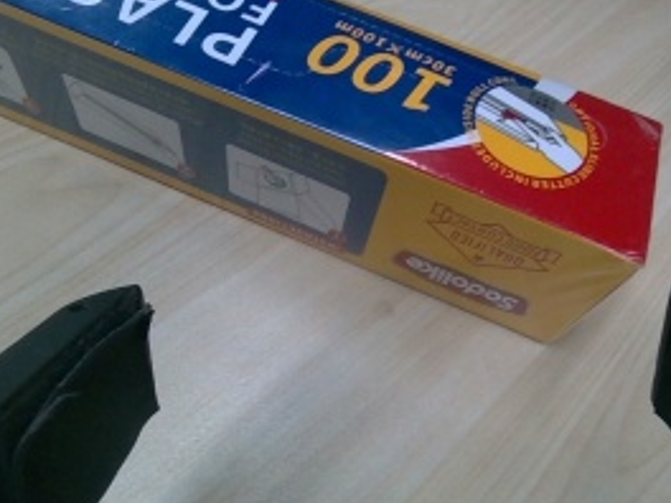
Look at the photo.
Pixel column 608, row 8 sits 27.7 cm from the camera.
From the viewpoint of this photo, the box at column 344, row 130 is 13.5 cm away.
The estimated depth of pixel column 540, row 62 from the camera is 24.7 cm.
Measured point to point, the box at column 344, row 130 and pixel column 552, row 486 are 11.3 cm apart.
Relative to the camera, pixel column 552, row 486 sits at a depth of 15.0 cm.
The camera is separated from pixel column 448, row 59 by 15.2 cm.
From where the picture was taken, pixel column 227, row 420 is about 14.8 cm away.
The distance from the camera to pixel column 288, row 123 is 13.7 cm.
